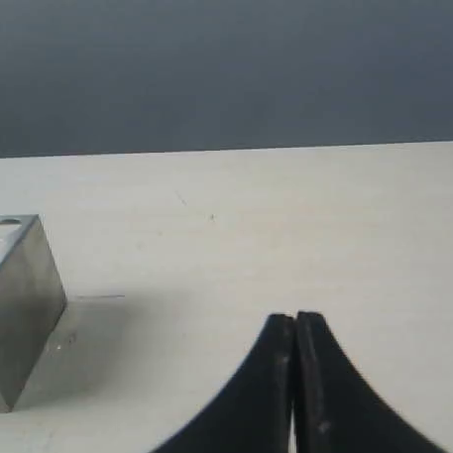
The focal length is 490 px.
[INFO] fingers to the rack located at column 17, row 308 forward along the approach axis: 0.193 m.
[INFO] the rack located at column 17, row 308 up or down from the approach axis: Down.
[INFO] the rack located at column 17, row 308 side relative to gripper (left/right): Left.
